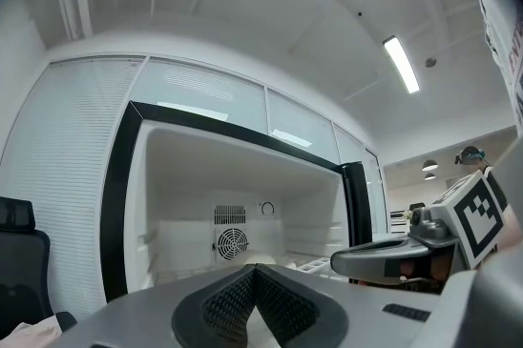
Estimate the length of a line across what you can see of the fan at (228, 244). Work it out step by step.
Real size ≈ 7.4 cm
Edges: (218, 251), (244, 234)
Apparent size = sqrt((244 - 218)^2 + (251 - 234)^2) = 31 px
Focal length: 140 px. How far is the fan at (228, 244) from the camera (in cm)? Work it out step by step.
Distance from the camera = focal length * real size / apparent size = 140 * 7.4 / 31 = 33.4 cm
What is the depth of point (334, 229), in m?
0.29
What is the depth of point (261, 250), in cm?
38.1
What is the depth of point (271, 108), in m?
1.17
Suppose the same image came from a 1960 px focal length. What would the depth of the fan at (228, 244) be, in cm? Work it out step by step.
Distance from the camera = focal length * real size / apparent size = 1960 * 7.4 / 31 = 467.9 cm
